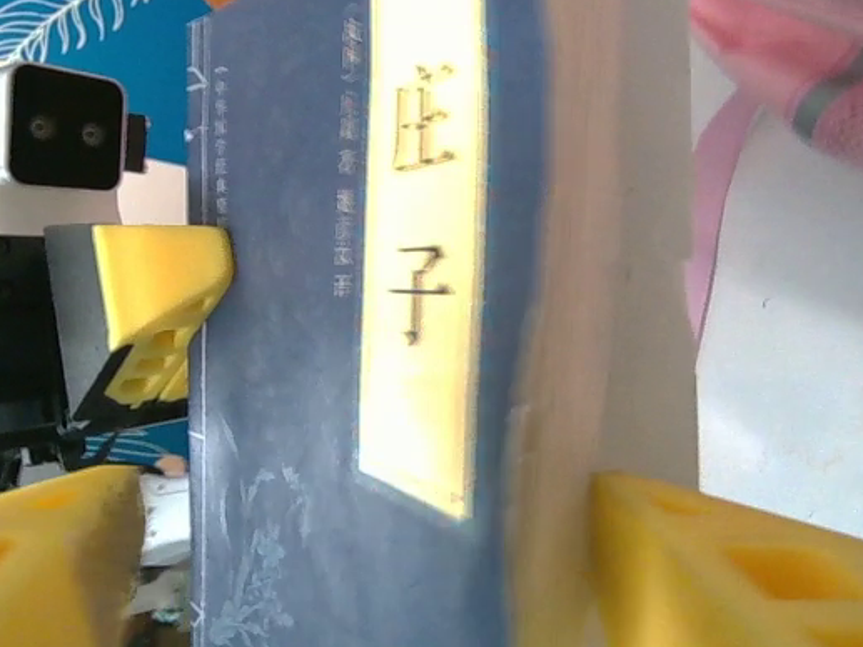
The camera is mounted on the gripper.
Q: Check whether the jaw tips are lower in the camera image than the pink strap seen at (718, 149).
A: Yes.
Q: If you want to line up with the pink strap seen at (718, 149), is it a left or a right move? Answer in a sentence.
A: The side of the gripper that the pink strap seen at (718, 149) is on is the right.
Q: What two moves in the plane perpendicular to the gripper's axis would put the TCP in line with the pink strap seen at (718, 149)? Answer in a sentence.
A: To line the gripper up with the pink strap seen at (718, 149) in its own frame, it should move 192 millimeters right and 29 millimeters down.
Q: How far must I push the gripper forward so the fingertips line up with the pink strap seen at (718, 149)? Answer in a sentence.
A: The fingertips would draw level with the pink strap seen at (718, 149) after a forward move of 275 millimeters.
